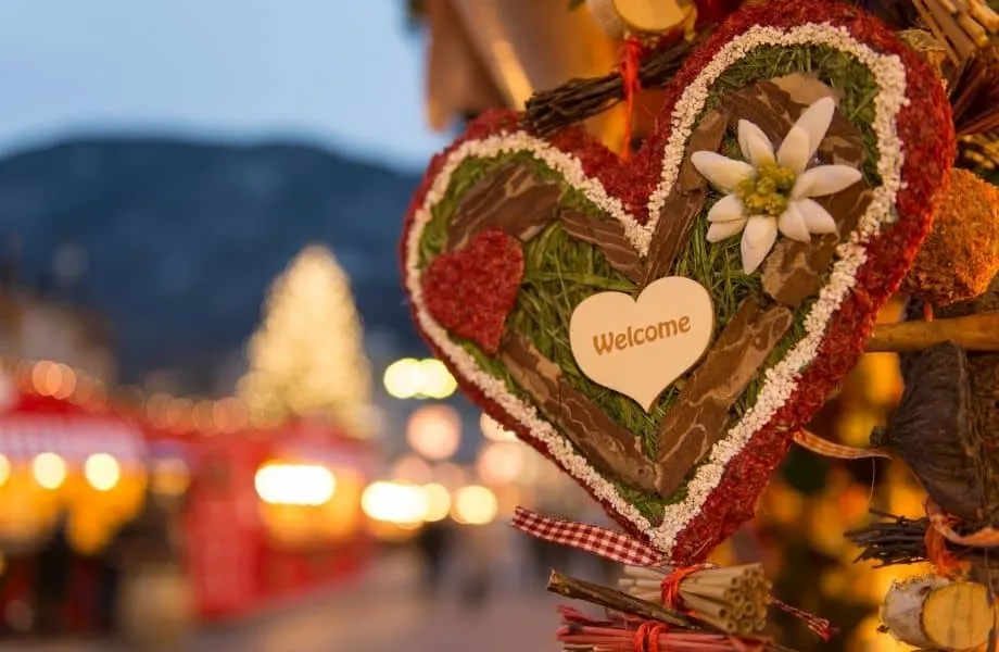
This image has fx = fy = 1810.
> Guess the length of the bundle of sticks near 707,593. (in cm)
5.9 cm
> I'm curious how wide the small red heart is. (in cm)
4.2 cm
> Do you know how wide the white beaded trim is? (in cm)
21.1 cm
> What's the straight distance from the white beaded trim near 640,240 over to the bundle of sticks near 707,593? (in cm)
15.8 cm
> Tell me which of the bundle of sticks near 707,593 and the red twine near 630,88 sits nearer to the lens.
The bundle of sticks
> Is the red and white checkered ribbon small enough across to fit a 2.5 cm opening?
Yes
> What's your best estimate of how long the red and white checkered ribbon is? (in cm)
6.7 cm
